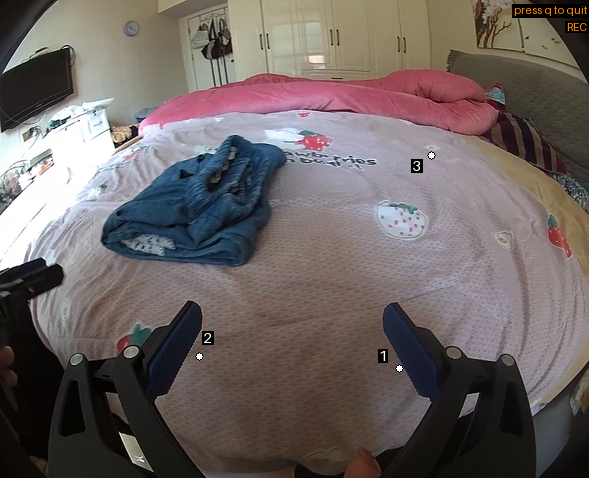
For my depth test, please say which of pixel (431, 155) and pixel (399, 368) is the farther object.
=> pixel (431, 155)
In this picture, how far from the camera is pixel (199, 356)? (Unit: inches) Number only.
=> 5.0
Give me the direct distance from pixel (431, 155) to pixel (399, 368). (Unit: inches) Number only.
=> 14.9
